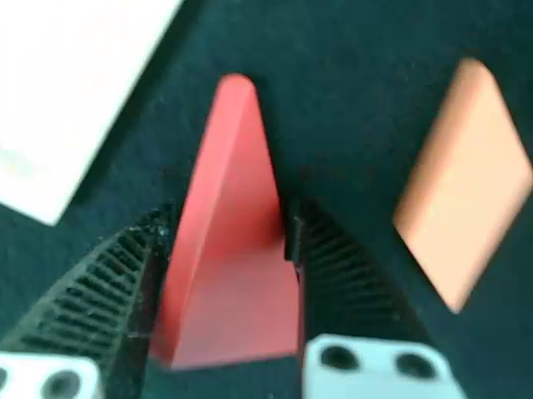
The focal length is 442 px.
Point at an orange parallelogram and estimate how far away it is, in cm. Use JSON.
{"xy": [460, 185], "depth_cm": 11.9}
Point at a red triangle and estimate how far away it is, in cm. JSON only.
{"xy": [231, 145], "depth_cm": 10.7}
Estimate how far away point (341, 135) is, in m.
0.12
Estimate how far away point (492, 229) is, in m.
0.13
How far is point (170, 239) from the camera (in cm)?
12.1
